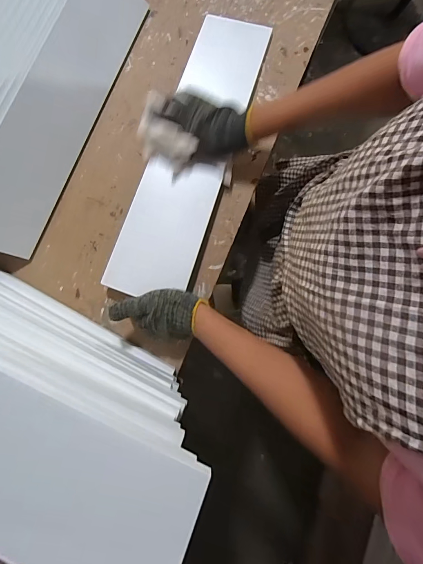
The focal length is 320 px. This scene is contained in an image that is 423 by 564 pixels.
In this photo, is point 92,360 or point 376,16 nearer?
point 92,360

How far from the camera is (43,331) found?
0.459 meters

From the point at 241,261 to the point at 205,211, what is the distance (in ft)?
2.715

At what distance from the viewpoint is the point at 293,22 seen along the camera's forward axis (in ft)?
1.735

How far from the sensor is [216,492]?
4.504 feet

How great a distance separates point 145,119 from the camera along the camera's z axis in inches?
19.50

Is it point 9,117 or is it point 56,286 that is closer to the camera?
point 9,117

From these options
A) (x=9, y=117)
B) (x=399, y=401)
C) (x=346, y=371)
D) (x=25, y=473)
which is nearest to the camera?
(x=399, y=401)

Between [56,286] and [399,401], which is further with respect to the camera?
[56,286]

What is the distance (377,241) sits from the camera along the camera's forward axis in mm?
235

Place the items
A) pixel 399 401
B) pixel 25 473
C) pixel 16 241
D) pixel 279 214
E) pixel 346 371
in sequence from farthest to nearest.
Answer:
pixel 279 214 → pixel 16 241 → pixel 25 473 → pixel 346 371 → pixel 399 401

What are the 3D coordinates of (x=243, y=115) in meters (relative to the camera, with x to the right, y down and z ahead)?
(0.052, -0.281, 0.482)

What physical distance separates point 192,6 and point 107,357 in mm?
671

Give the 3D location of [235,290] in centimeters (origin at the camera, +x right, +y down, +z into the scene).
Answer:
(8.4, 0.6, 131.0)

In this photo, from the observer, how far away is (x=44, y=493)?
0.354 meters

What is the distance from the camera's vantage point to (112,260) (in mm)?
512

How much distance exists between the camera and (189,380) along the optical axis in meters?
1.376

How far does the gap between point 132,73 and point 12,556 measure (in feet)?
2.205

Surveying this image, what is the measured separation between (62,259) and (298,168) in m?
0.470

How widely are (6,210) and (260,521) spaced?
4.556ft

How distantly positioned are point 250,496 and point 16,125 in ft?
4.711

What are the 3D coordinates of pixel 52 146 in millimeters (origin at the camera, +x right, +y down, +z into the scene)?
(-284, -243, 504)

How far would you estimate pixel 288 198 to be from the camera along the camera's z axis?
1.920ft
